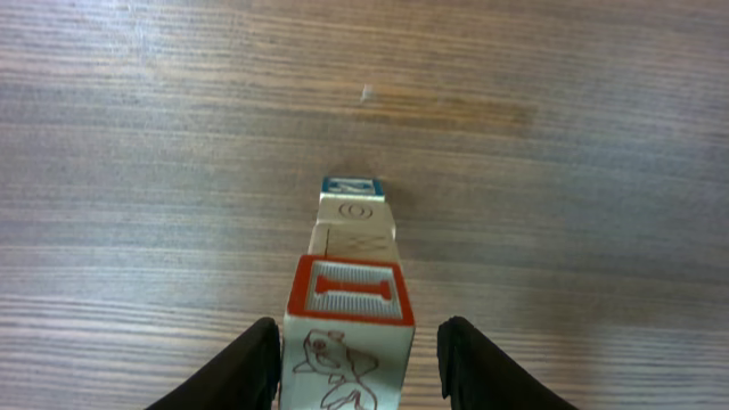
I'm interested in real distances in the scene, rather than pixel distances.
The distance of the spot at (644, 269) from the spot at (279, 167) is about 22.2 centimetres.
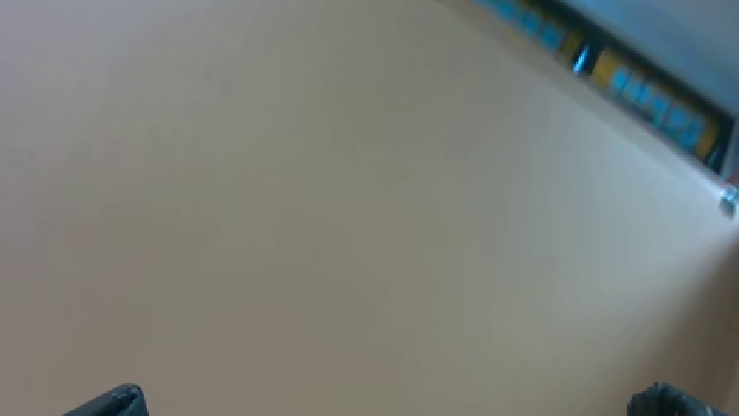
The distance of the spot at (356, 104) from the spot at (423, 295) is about 27.1 centimetres.
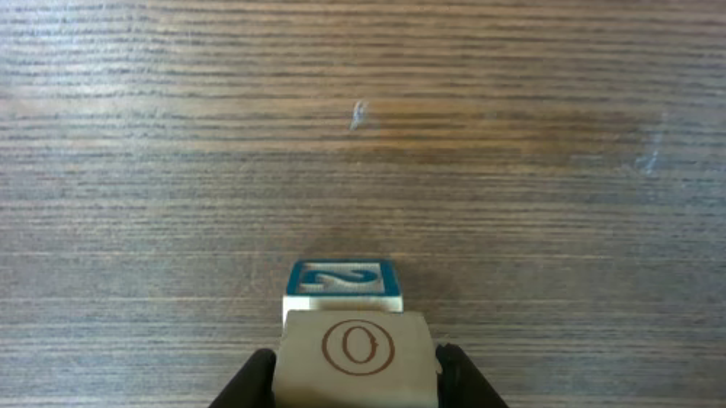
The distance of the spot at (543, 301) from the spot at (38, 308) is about 15.8 centimetres.
